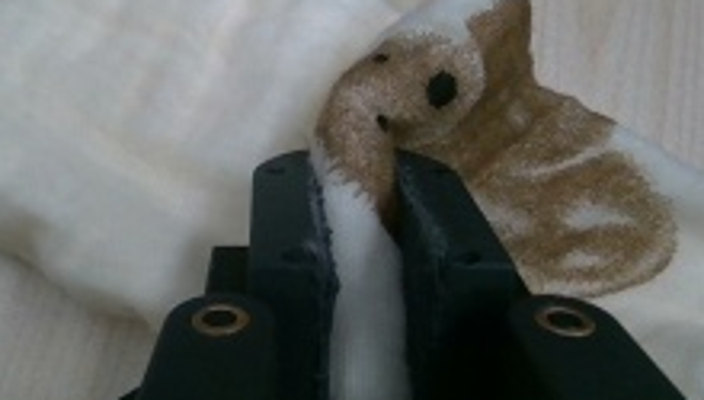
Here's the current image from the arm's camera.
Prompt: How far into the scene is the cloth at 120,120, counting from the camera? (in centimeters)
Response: 10.1

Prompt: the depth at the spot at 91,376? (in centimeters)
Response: 11.1

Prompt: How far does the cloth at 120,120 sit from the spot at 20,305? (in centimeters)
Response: 3.9

